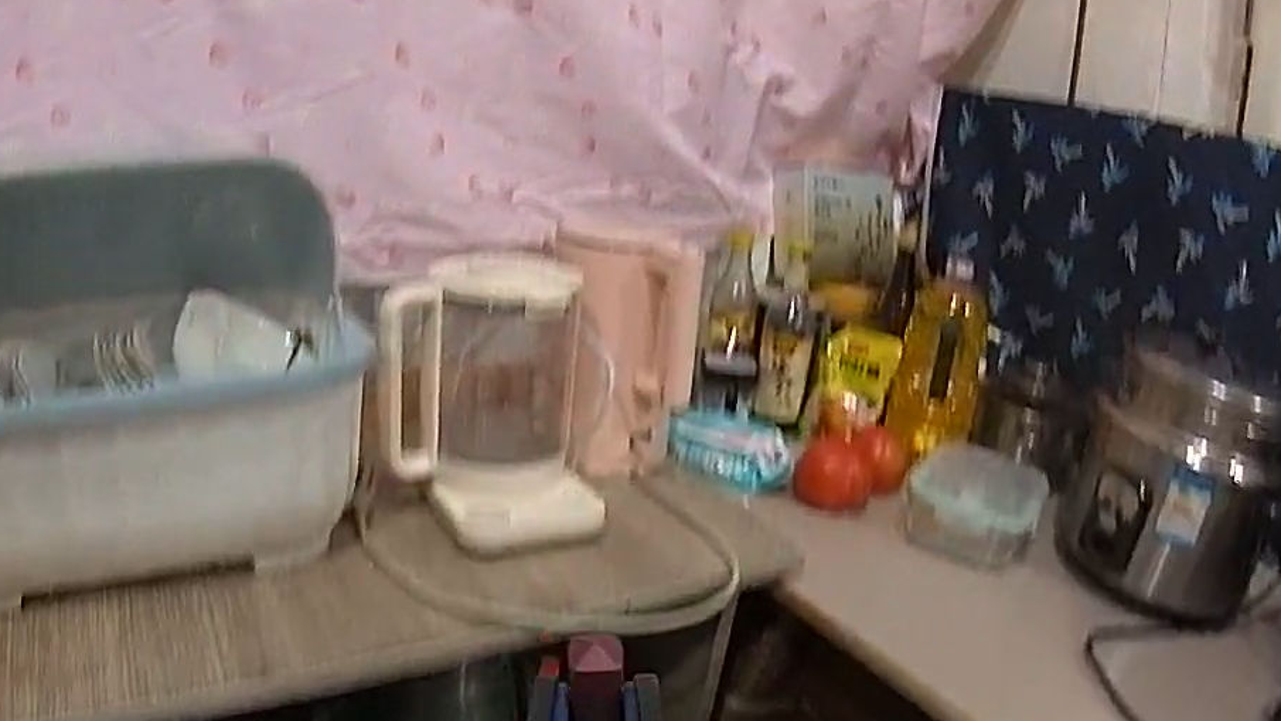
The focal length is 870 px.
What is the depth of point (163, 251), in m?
0.688
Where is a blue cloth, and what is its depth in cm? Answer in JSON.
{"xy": [1100, 228], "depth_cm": 101.4}
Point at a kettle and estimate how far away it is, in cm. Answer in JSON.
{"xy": [644, 285], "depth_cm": 81.4}
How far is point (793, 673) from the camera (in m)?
0.962
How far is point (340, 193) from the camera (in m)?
0.808
